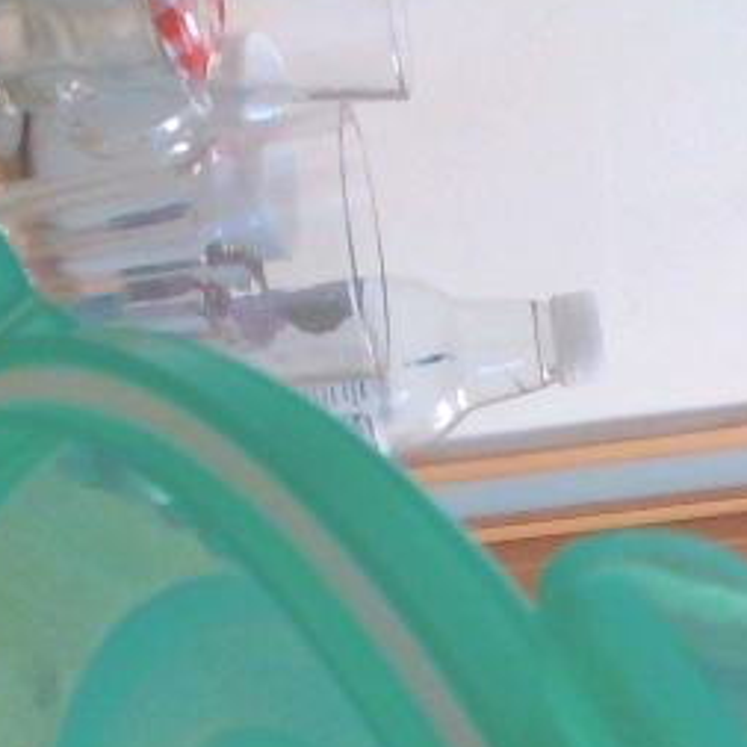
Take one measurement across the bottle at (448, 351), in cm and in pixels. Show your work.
Actual size ≈ 5.0 cm
Edges: (422, 285), (471, 409)
Size in pixels = √((471 − 422)² + (409 − 285)²) = 133 px
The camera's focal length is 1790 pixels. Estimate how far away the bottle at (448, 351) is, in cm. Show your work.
Depth = focal length × actual size ÷ size in pixels = 1790 × 5.0 ÷ 133 = 67.3 cm
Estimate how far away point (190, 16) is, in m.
0.515
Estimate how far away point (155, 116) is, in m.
0.581
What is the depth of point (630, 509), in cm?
182.1
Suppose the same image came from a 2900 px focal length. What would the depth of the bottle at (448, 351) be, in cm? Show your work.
Depth = focal length × actual size ÷ size in pixels = 2900 × 5.0 ÷ 133 = 109.0 cm
